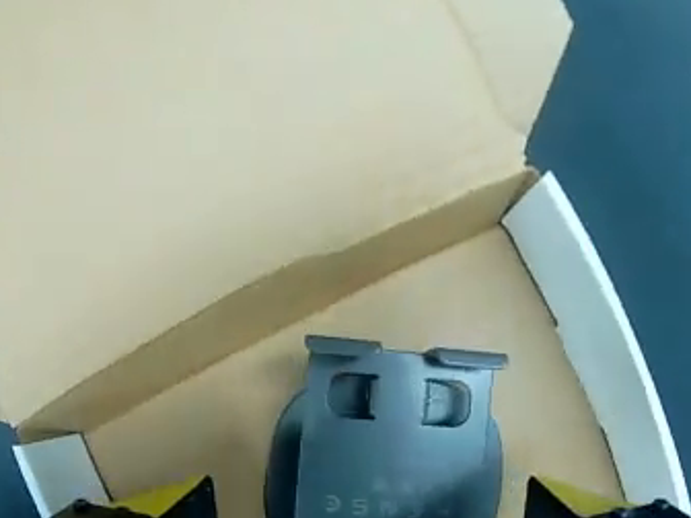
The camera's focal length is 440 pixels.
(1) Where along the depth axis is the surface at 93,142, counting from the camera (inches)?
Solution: About 4.1 in from the camera.
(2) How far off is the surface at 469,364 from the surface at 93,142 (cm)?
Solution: Approximately 12.8 cm.
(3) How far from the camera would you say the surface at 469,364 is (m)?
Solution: Close to 0.122 m.
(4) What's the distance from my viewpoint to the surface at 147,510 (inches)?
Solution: Close to 3.0 in.
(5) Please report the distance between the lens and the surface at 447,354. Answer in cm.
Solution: Somewhere near 12.1 cm.
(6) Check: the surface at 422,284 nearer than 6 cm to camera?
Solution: No.
